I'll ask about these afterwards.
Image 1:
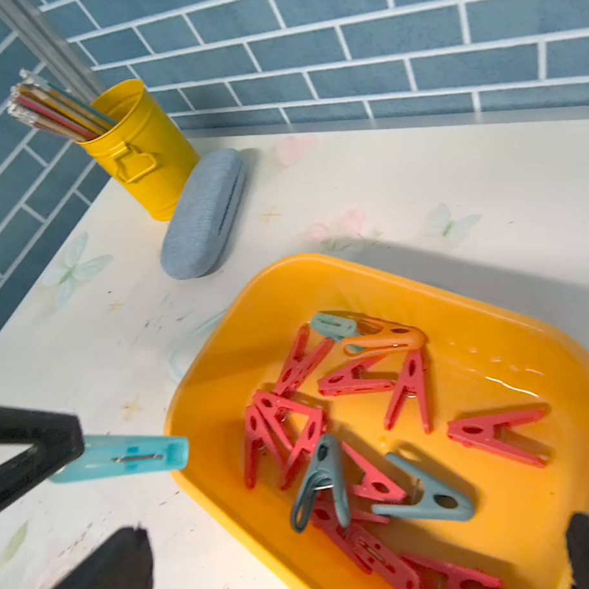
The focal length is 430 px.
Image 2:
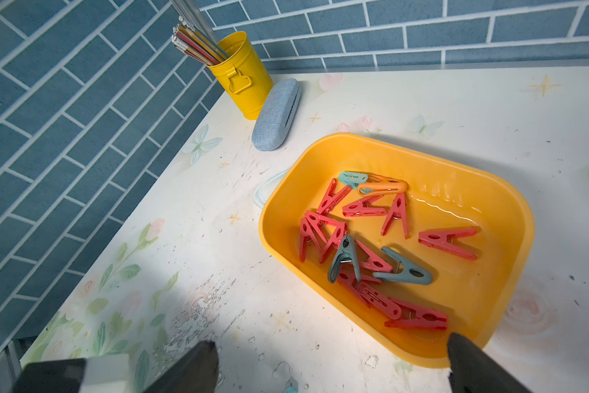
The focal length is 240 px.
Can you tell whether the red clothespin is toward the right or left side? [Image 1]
right
